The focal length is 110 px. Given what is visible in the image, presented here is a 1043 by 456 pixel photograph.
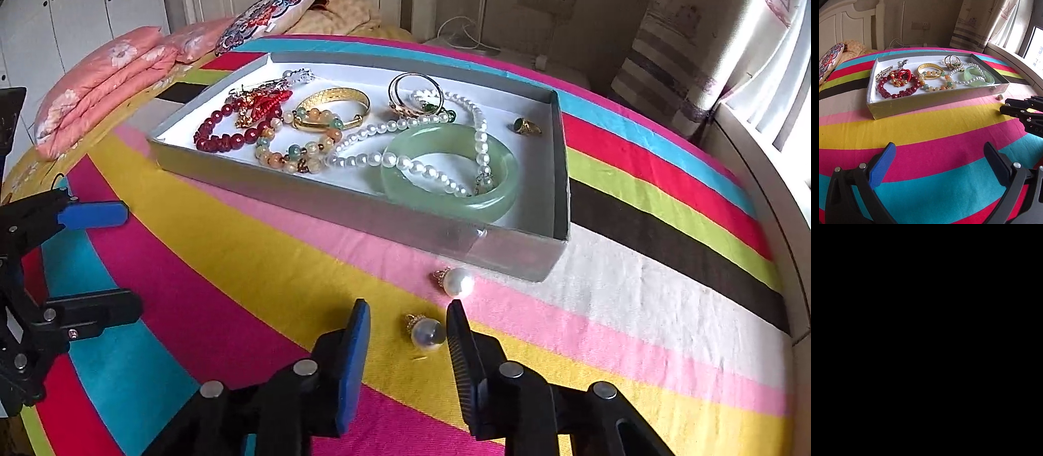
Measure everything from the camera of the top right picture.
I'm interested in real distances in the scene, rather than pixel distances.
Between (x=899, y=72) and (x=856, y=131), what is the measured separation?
5.48 inches

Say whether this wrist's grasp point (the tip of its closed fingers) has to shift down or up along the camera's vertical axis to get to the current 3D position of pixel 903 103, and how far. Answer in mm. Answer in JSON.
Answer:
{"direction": "up", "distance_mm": 48}

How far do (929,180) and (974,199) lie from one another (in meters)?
0.059

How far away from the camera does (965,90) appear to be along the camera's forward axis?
16.1 cm

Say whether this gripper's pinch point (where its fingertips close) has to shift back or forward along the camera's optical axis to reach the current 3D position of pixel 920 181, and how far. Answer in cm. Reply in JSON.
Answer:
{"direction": "back", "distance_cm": 3.3}

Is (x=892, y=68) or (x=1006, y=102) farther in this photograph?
(x=892, y=68)

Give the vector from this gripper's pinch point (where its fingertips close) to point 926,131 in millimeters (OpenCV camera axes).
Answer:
(-17, -11, 9)

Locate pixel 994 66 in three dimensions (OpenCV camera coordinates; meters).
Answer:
(0.244, -0.181, 0.339)

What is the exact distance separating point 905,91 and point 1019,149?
0.707 feet

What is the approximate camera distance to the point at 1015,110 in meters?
0.140

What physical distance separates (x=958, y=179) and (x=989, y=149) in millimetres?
49

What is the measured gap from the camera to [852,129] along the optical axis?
0.128 m

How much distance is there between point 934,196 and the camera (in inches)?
3.40

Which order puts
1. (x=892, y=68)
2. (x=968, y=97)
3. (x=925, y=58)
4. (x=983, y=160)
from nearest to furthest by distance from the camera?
1. (x=983, y=160)
2. (x=968, y=97)
3. (x=892, y=68)
4. (x=925, y=58)

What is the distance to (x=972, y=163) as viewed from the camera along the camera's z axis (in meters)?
0.113

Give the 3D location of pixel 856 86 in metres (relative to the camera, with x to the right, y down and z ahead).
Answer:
(-0.169, -0.058, 0.191)

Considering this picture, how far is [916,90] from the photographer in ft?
0.583

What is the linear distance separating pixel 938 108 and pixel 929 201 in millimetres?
131

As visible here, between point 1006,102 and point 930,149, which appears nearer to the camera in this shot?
point 930,149

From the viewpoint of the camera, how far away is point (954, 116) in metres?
0.158

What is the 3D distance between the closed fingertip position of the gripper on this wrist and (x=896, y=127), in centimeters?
6.0

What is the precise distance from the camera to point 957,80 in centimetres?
22.1

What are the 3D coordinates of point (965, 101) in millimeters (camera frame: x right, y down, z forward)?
(61, -19, 183)

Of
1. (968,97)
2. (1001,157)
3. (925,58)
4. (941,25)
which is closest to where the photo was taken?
(1001,157)

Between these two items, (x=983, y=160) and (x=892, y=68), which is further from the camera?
(x=892, y=68)

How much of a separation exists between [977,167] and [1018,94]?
10.62 inches

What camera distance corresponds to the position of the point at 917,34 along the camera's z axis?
0.819 m
